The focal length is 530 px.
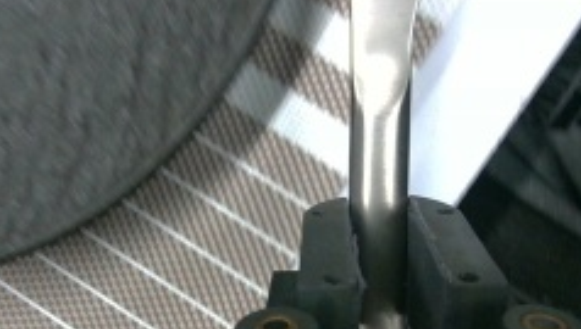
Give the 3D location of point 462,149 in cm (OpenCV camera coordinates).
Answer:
(4.5, -0.4, 13.5)

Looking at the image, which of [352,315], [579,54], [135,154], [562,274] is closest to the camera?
[352,315]

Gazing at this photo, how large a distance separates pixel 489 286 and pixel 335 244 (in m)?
0.025

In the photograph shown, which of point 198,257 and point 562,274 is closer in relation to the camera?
point 198,257

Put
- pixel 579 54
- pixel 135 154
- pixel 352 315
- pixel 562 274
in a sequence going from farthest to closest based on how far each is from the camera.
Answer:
pixel 562 274 → pixel 579 54 → pixel 135 154 → pixel 352 315

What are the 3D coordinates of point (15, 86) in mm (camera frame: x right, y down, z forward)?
(-66, -19, 136)

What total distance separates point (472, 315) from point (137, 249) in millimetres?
100

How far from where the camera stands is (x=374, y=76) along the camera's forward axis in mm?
98

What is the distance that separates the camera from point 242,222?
0.142 metres

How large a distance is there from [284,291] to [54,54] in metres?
0.088

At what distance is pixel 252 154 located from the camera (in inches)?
5.57

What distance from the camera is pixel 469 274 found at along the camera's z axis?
0.241ft

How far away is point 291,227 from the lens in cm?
14.0

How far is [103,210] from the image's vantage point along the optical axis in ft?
0.413

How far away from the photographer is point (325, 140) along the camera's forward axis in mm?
139

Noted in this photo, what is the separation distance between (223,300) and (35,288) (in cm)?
5.2

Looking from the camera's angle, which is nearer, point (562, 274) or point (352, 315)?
point (352, 315)

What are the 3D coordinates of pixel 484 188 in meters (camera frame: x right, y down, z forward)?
(0.097, 0.012, 0.257)

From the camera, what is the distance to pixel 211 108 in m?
0.121

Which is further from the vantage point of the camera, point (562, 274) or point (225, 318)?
point (562, 274)

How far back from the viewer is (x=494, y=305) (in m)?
0.070

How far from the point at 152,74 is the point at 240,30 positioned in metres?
0.024
